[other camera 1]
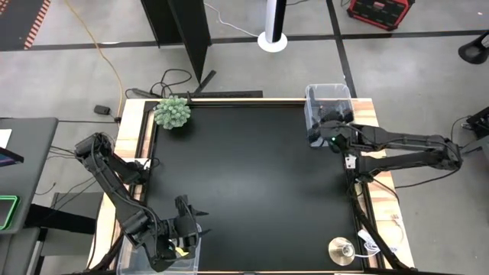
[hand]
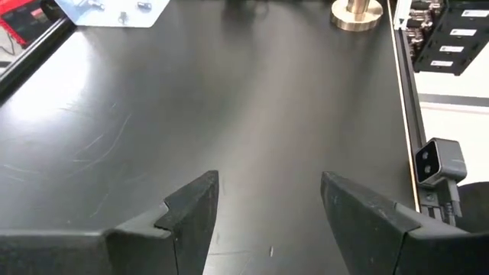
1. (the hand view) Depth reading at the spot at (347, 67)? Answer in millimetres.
477 mm
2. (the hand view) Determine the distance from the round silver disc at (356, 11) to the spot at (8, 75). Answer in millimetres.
735 mm
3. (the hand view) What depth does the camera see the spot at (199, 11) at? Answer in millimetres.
635 mm
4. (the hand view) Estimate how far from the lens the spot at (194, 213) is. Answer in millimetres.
74 mm
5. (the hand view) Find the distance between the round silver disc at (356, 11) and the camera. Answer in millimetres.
528 mm
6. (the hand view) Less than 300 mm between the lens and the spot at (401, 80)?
No
